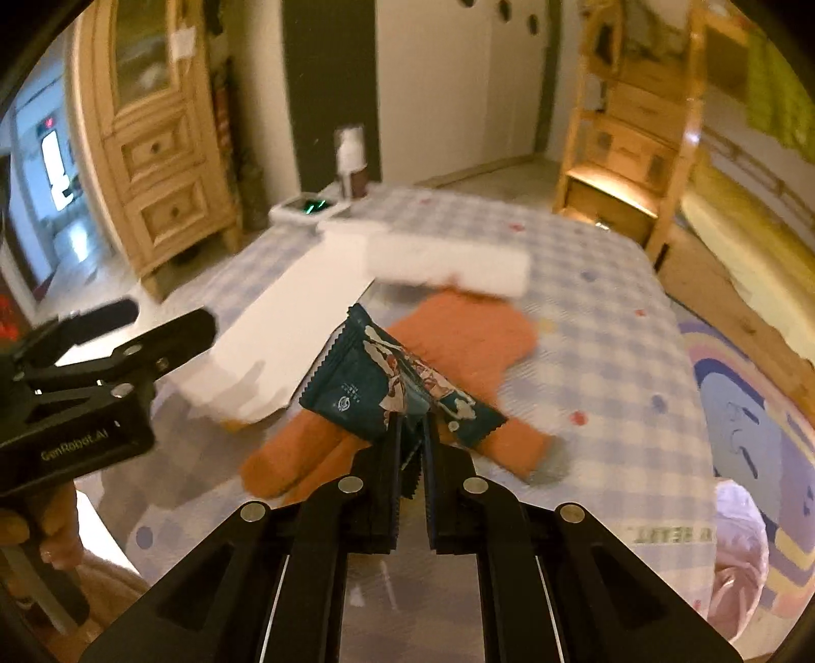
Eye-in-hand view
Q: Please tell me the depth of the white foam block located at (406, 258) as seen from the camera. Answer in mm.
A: I'd estimate 186 mm.
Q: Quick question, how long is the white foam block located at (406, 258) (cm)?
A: Around 10.0 cm, longest side.
